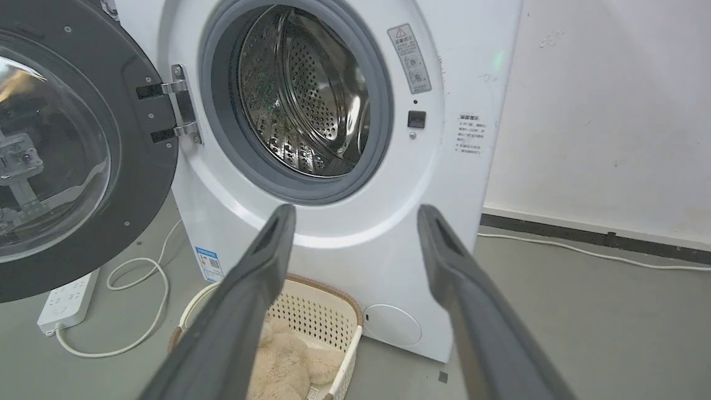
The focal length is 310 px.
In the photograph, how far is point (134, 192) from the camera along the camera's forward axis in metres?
0.501

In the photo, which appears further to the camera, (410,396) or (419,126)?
(410,396)

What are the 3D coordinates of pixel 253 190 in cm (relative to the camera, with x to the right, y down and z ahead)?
(-19.3, -1.8, 57.1)

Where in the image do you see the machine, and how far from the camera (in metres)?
[325,248], 0.544 metres

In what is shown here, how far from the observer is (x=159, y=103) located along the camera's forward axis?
487 mm

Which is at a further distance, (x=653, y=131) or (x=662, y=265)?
(x=662, y=265)

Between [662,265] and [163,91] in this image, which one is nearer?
[163,91]

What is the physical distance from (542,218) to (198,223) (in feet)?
3.062

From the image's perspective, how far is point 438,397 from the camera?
1.823ft

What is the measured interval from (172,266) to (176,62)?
606mm

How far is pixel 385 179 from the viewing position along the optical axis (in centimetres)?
45.4

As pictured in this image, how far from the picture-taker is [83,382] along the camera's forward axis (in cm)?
57.3

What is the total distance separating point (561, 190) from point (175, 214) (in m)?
1.278

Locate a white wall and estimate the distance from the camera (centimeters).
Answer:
[622, 98], 71.0 centimeters

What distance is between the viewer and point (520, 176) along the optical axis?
88.4 cm

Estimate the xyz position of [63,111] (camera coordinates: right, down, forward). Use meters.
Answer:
(-0.400, -0.121, 0.391)

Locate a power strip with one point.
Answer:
(67, 301)

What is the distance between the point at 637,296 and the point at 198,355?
0.998 m

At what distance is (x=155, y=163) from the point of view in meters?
0.510

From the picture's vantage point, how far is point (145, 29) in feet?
1.541
